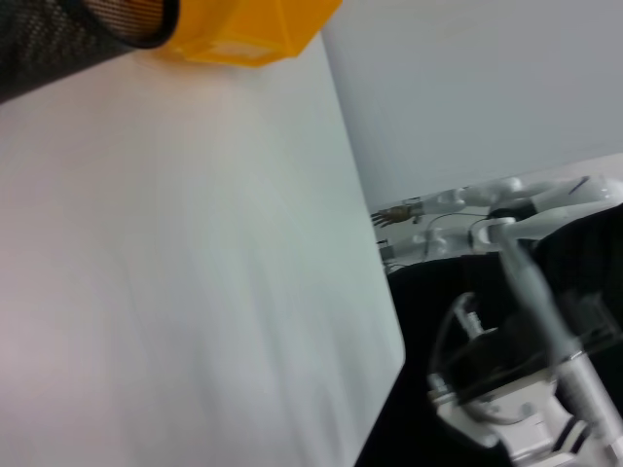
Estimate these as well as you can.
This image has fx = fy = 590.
At what distance from the camera does the surface at (532, 212) appear? Answer in centimetres. Reply in plain English. 200.1 cm from the camera.
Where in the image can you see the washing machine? I can't spot any washing machine.
What distance is the bare desk at (175, 253) from the camera at? Answer in centimetres. Reply in plain English. 38.7 cm from the camera.
